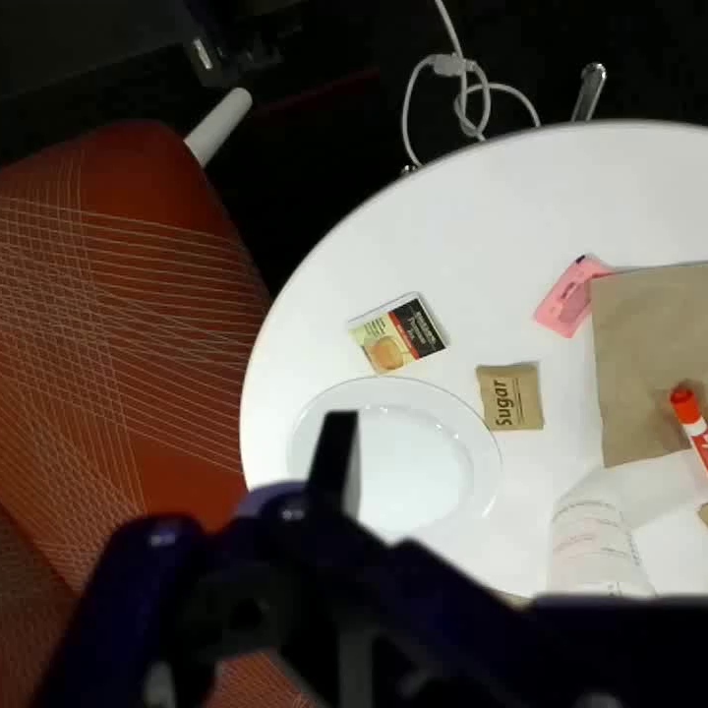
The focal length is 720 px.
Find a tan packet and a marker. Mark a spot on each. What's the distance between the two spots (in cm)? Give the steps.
Tan packet: pixel (509, 382), depth: about 57.4 cm
Marker: pixel (683, 401), depth: about 55.2 cm
Gap in the image plane: about 13.1 cm
Depth gap = 57.4 - 55.2 = 2.2 cm
Total distance = sqrt(gap in the image plane^2 + depth gap^2) = sqrt(13.1^2 + 2.2^2) = 13.3 cm
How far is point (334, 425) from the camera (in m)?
0.15
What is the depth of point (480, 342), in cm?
56.0
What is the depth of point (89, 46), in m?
1.11
